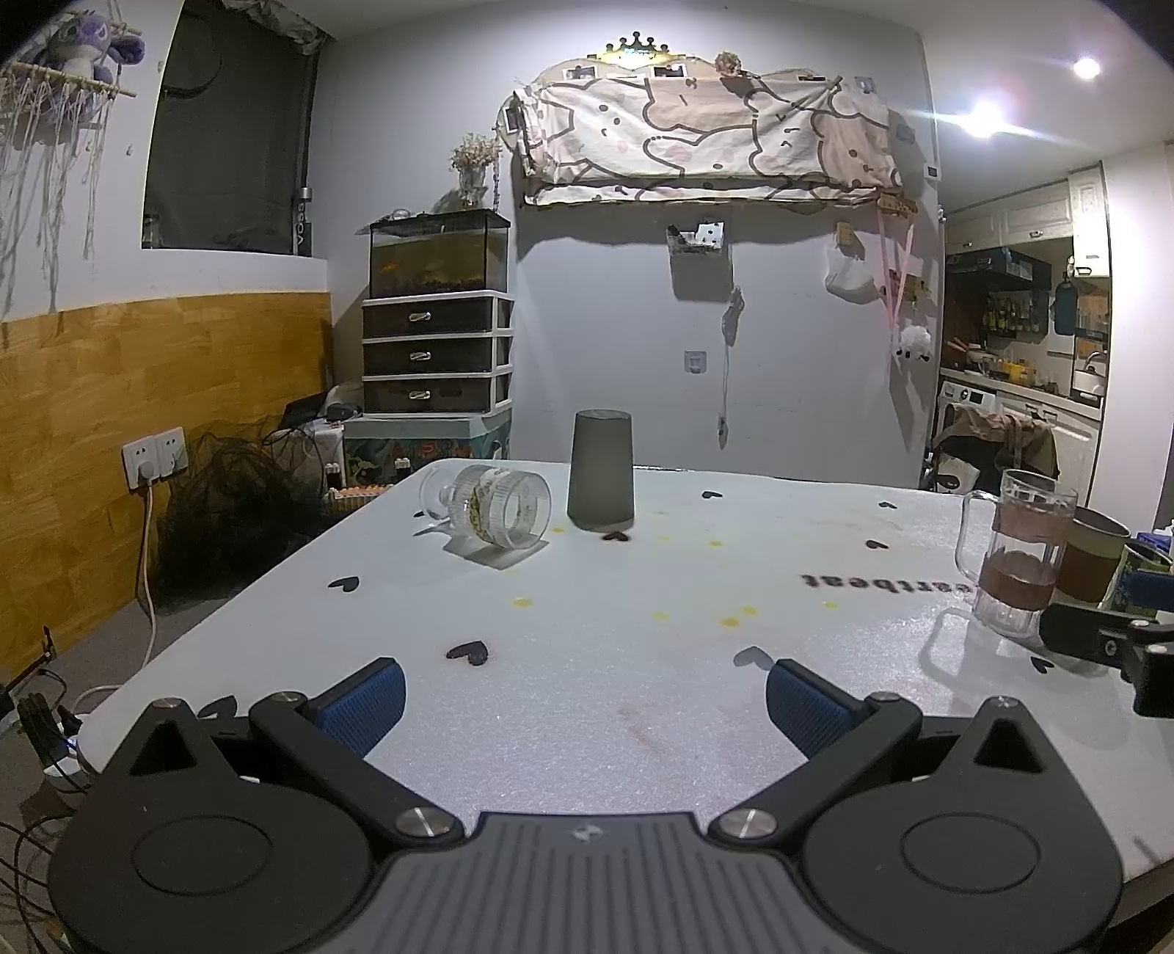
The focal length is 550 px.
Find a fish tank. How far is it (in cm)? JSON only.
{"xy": [450, 249], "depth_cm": 111.5}
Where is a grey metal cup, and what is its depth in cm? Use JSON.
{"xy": [601, 501], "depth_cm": 59.2}
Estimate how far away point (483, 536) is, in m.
0.513
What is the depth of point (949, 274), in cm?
258.9
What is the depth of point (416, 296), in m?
1.117
